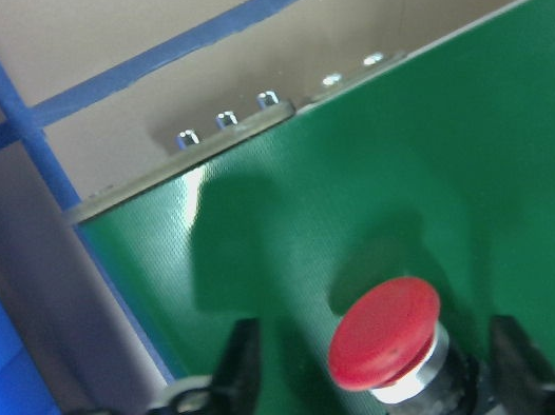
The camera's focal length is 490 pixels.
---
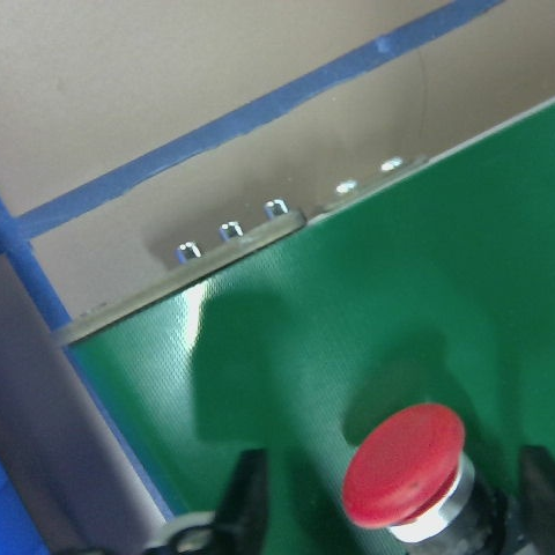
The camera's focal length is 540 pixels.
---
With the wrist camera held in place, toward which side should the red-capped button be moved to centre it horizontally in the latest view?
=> left
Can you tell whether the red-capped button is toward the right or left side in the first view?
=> right
